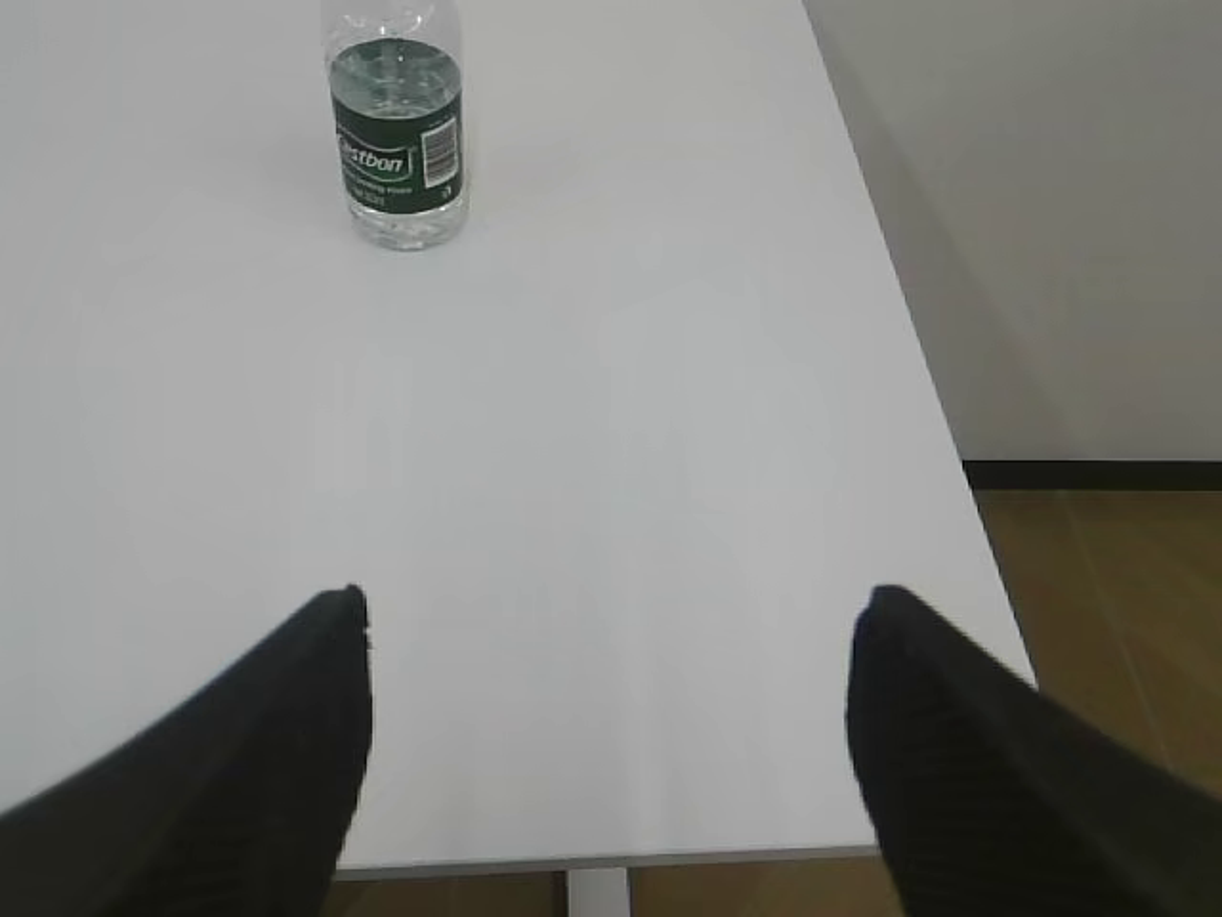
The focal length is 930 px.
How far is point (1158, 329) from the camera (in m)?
1.060
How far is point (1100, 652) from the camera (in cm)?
124.1
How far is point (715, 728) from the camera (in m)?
0.327
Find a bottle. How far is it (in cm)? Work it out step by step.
Pixel: (396, 125)
Opposite edges: (335, 127), (462, 120)
Size in pixels = √((462 − 335)² + (127 − 120)²) = 127 px
True size ≈ 5.4 cm
Distance from the camera = focal length × true size ÷ size in pixels = 930 × 5.4 ÷ 127 = 39.5 cm
